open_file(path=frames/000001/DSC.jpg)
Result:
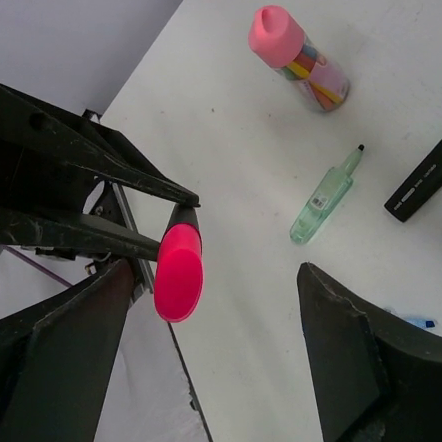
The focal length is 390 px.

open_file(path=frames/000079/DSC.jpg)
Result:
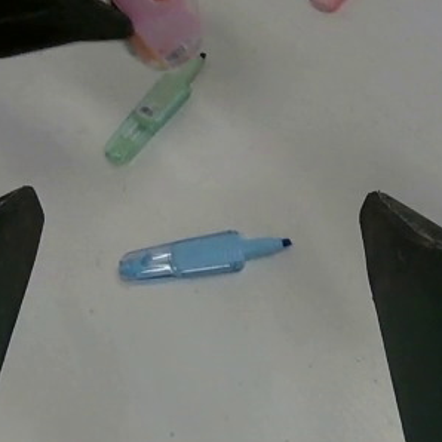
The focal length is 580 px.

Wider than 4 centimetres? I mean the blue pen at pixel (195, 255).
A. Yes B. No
B
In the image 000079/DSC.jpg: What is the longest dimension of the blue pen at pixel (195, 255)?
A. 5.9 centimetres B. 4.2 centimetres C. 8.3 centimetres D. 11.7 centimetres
D
